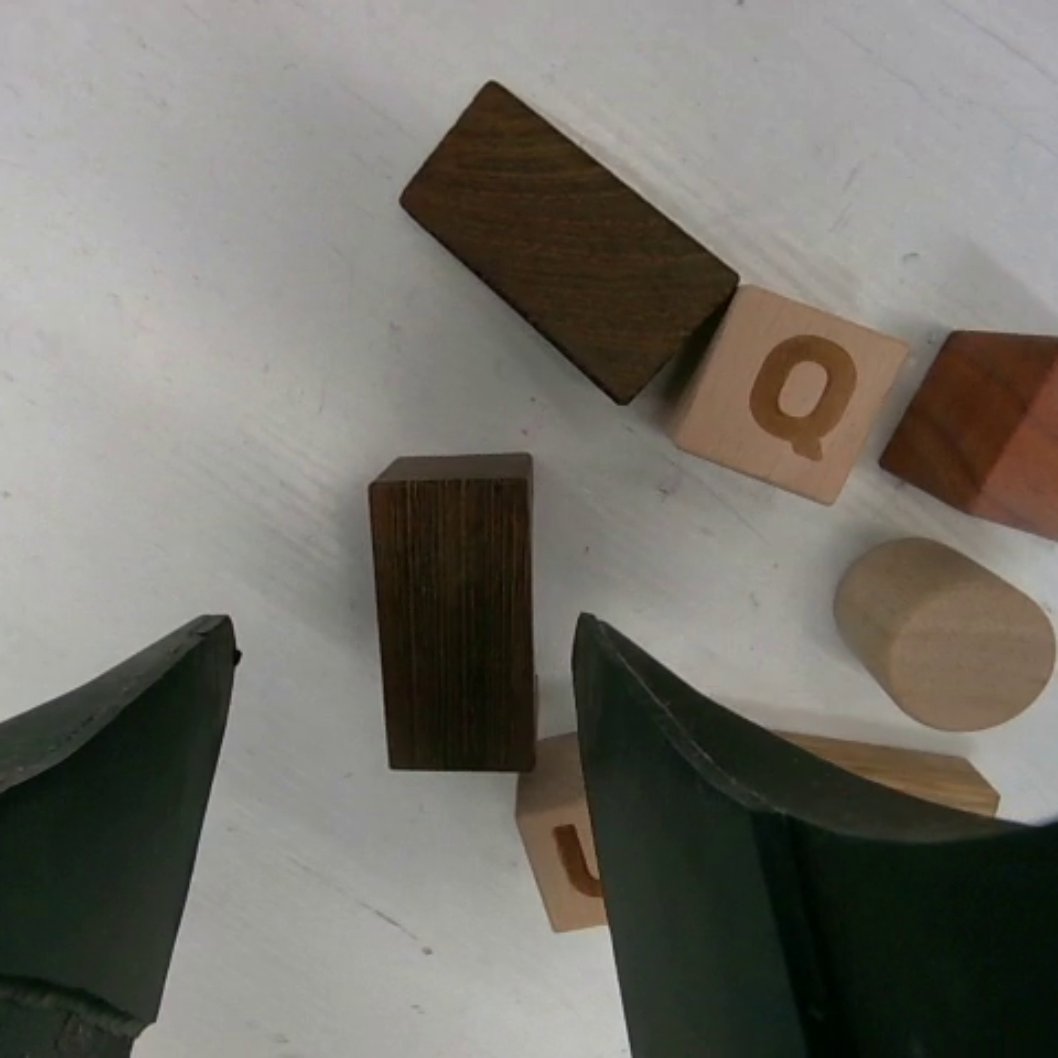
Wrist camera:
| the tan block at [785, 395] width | 3.0 centimeters |
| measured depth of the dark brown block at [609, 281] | 15.5 centimeters |
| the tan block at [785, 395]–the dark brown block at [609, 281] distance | 3.7 centimeters |
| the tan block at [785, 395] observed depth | 14.7 centimeters |
